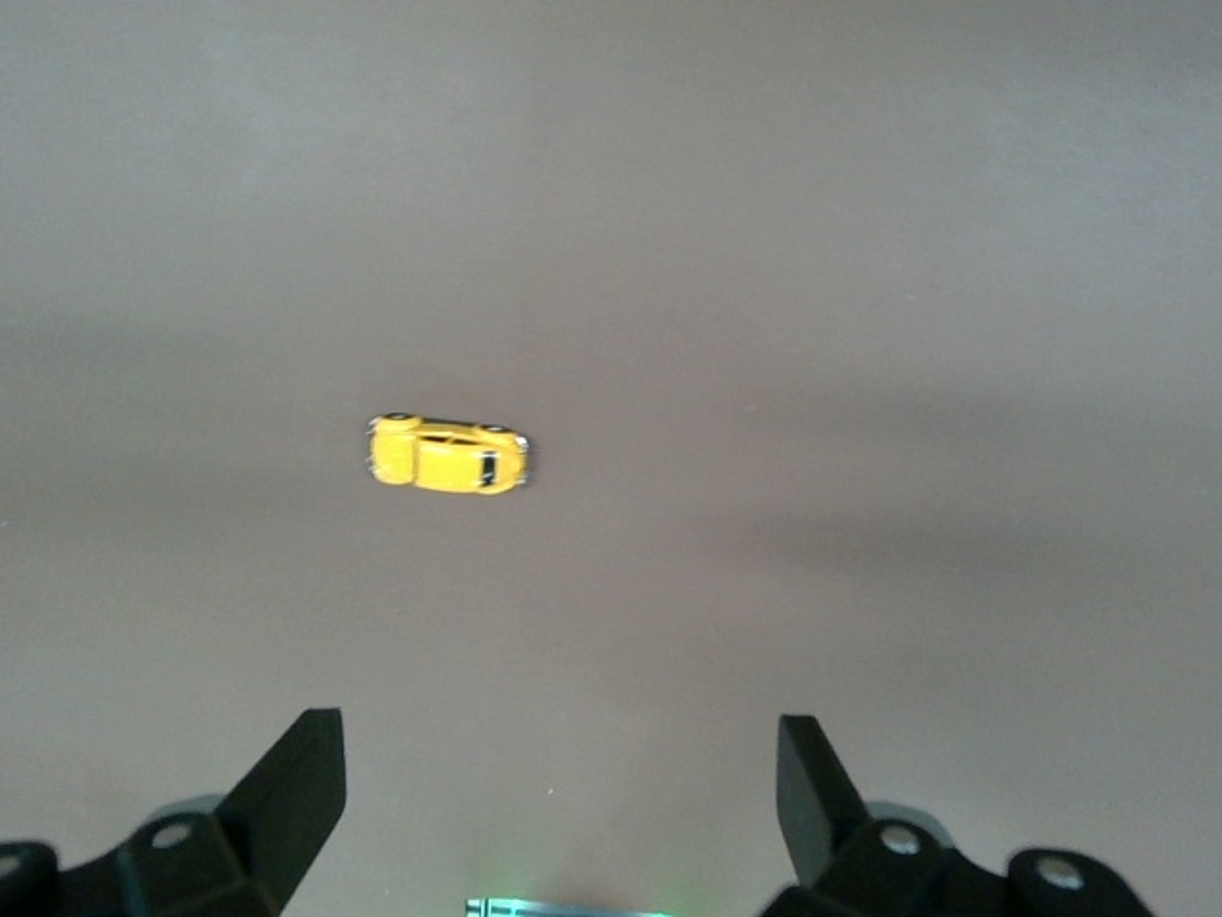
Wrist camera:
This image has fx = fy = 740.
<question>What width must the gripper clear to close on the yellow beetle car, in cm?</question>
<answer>4.9 cm</answer>
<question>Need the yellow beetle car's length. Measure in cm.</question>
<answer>11.1 cm</answer>
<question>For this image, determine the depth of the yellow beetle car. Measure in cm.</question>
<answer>50.0 cm</answer>
